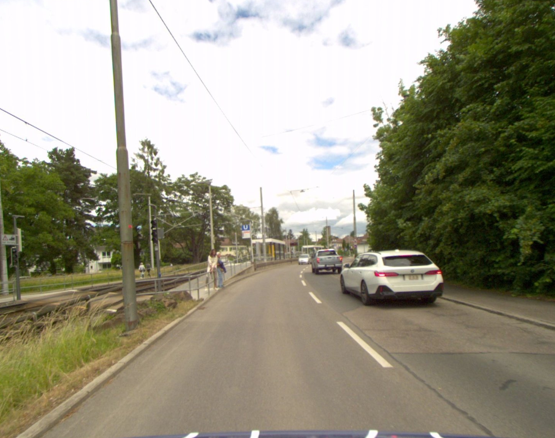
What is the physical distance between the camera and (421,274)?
8086 millimetres

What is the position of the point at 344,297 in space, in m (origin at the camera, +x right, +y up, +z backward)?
(2.33, -2.83, -12.27)

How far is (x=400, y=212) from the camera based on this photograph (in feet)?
55.1

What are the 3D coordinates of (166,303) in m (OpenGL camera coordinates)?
(-2.89, -2.19, -8.61)

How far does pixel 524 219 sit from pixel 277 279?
1439cm

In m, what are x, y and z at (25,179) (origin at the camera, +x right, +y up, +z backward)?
(-22.71, 3.48, -30.51)

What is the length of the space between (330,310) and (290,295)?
385 cm

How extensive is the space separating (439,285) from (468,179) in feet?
12.7

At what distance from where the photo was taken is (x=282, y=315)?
8998mm

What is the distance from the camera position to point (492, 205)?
9948 mm

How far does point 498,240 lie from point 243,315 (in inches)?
295

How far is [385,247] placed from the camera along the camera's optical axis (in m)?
21.1

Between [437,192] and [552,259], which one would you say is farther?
[437,192]

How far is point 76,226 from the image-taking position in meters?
43.9

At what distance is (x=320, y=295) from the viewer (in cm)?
1334

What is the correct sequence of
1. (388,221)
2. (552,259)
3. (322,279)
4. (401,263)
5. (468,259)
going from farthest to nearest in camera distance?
1. (322,279)
2. (388,221)
3. (468,259)
4. (552,259)
5. (401,263)

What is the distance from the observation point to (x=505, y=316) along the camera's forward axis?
7.95m

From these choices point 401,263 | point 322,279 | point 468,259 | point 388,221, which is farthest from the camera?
point 322,279

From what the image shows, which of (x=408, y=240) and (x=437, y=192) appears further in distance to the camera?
(x=408, y=240)

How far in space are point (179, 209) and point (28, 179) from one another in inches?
904

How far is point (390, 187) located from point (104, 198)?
43358mm

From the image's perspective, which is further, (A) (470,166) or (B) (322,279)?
(B) (322,279)

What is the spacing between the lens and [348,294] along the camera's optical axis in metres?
11.7
